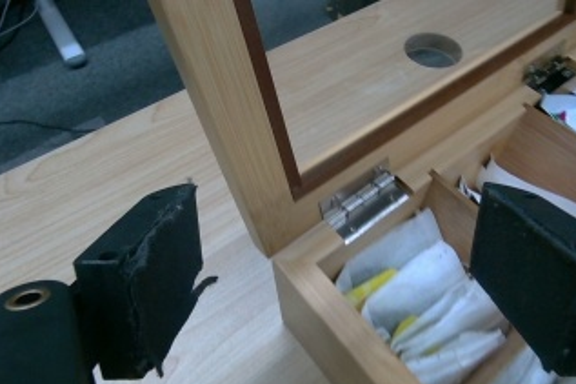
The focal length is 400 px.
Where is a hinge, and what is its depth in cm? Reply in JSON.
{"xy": [371, 197], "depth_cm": 16.7}
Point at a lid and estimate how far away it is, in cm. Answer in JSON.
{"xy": [300, 137], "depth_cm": 28.5}
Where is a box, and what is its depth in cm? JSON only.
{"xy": [366, 91], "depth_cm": 31.2}
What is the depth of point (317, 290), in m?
0.144
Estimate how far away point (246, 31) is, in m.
0.107
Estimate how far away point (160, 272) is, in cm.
8.3
